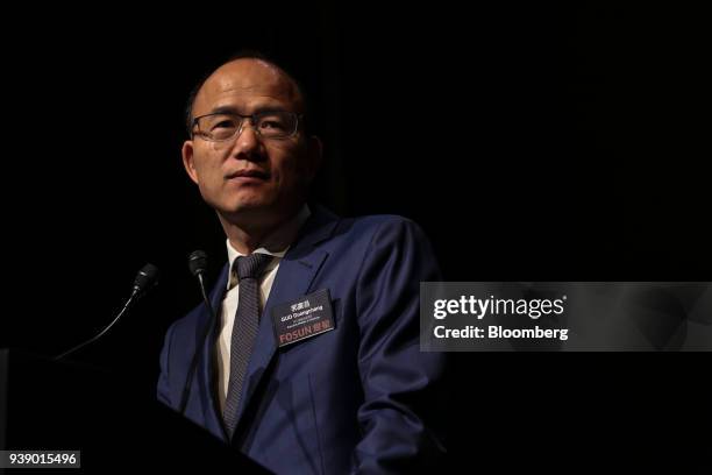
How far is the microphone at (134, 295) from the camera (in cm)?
310.5
